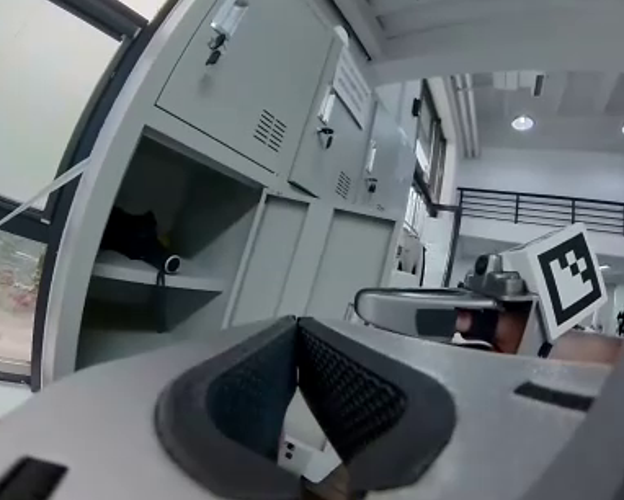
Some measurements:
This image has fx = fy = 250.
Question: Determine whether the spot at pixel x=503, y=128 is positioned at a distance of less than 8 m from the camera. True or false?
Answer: True.

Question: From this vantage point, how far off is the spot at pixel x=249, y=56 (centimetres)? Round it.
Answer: 34 cm.

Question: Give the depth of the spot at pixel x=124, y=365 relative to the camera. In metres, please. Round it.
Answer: 0.06 m.

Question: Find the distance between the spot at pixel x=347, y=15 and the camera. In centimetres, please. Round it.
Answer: 110 cm.

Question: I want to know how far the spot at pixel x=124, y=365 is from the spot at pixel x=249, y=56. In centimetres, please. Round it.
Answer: 47 cm.

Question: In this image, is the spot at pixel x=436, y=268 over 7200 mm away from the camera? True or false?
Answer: False.

